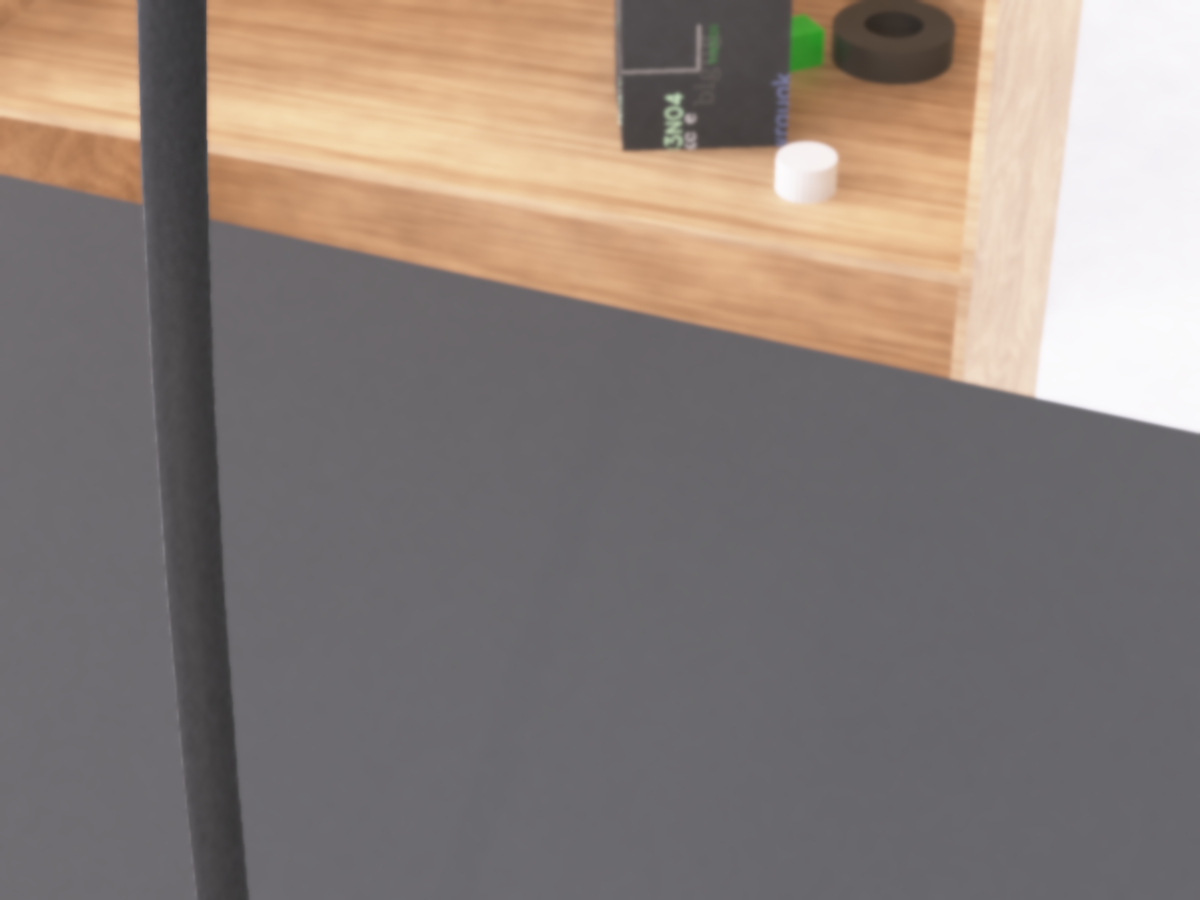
depth at point [185, 352] = 32.3 centimetres
sensor-to-point [414, 250] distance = 154.5 centimetres
distance from point [649, 798] to point [199, 634] = 28.6 centimetres
depth at point [202, 683] = 35.6 centimetres
point [192, 3] depth from viewpoint = 29.5 centimetres
point [649, 798] z distance from camera = 62.0 centimetres
